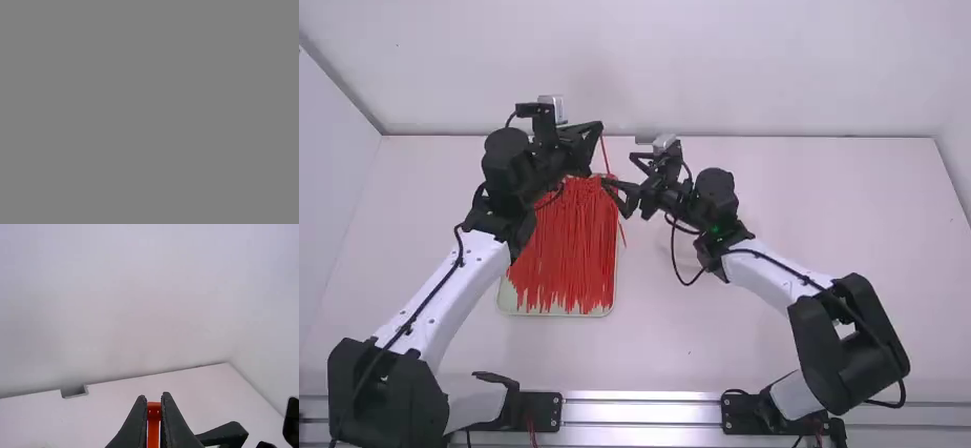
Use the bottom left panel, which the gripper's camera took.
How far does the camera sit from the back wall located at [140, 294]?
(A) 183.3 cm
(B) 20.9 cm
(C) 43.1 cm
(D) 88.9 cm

C

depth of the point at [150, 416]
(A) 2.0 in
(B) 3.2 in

B

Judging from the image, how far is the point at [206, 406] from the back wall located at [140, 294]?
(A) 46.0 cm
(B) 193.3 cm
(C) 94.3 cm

A

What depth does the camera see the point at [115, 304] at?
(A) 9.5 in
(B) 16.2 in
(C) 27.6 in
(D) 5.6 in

B

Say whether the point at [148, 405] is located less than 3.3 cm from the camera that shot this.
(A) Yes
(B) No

B

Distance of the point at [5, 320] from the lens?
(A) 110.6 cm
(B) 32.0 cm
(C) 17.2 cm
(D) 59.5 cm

B

